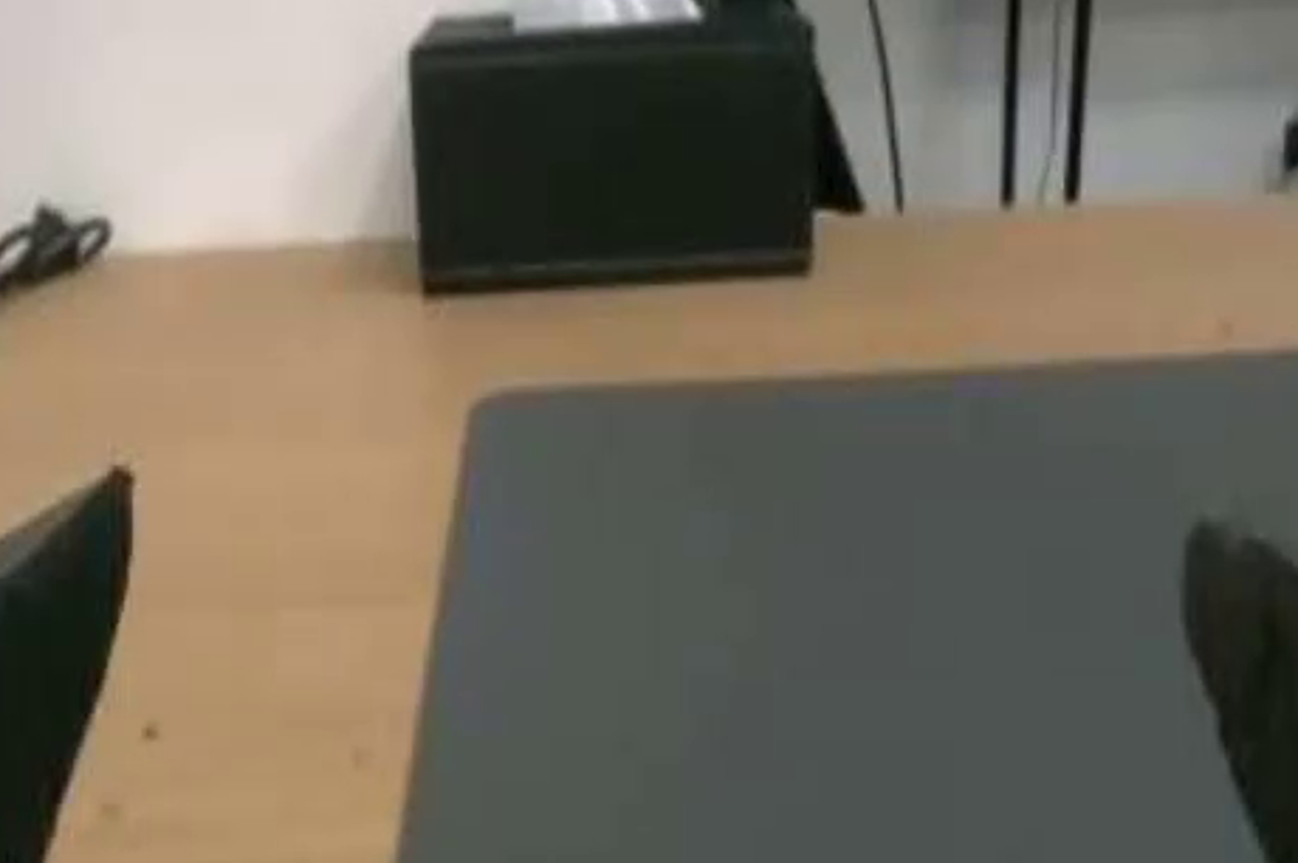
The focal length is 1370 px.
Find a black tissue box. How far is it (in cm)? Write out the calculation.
Position in the image: (591, 156)
Edges: (415, 156), (812, 145)
Span in the image = √((812 - 415)² + (156 - 145)²) = 397 px
Actual span ≈ 19.9 cm
Distance from the camera = focal length × actual span / span in the image = 1370 × 19.9 / 397 = 68.7 cm
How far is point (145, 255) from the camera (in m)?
0.824
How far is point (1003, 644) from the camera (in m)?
0.378
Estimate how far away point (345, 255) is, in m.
0.795
